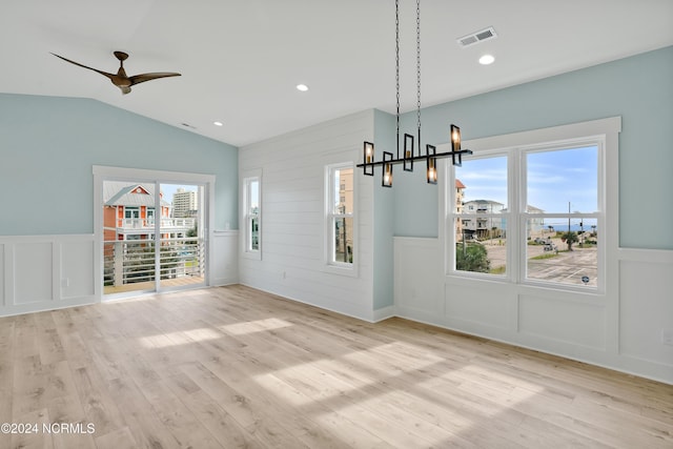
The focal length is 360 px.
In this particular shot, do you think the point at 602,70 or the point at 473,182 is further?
the point at 473,182

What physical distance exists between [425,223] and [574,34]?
2567 millimetres

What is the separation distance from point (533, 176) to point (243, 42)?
3.44 meters

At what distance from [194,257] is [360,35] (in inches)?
217

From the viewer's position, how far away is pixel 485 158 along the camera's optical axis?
4.36 metres

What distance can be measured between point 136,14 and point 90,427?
11.7 feet

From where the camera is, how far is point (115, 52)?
4.15 m

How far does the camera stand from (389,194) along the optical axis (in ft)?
16.8

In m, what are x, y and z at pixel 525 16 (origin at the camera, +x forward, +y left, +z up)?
(2.80, -1.48, 1.63)

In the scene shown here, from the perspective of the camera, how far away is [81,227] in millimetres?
5867

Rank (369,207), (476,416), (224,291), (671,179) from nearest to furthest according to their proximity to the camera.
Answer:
(476,416)
(671,179)
(369,207)
(224,291)

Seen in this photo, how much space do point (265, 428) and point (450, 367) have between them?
1.84 m

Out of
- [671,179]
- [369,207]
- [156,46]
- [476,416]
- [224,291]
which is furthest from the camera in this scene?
[224,291]

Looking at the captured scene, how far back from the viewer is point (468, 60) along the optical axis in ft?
11.6

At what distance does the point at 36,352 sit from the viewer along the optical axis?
12.5 feet

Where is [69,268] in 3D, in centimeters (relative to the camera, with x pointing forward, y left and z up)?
(577, 431, -71)

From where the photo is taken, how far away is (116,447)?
2232 mm

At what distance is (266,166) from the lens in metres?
6.86

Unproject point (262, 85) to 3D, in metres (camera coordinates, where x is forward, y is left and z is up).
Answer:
(4.68, 0.97, 1.82)

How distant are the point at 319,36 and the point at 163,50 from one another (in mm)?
1930

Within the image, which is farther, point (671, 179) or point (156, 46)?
point (156, 46)

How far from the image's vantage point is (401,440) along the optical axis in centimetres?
231

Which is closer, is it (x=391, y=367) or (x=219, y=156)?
(x=391, y=367)
